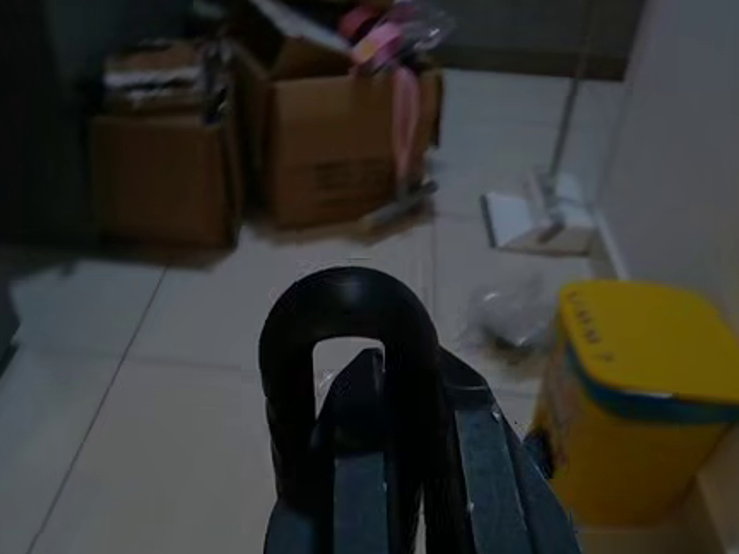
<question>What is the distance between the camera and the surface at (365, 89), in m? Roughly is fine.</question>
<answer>Close to 1.30 metres.</answer>
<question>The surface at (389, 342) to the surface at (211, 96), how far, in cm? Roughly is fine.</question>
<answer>Approximately 122 centimetres.</answer>
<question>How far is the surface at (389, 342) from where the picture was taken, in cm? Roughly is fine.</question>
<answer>Looks like 8 centimetres.</answer>
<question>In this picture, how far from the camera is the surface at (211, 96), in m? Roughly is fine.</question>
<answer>It's about 1.23 metres away.</answer>
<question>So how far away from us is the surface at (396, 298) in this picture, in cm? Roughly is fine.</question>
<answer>8 centimetres from the camera.</answer>
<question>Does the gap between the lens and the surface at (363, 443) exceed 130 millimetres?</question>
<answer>No.</answer>
